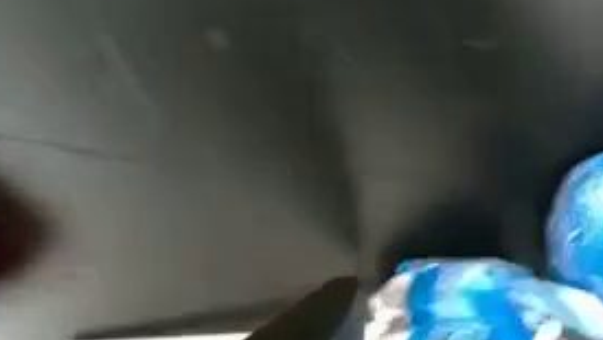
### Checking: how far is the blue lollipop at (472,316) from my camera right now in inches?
3.9 inches

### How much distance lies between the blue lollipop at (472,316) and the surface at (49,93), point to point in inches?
2.6 inches

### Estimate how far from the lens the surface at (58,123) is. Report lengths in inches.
4.3 inches

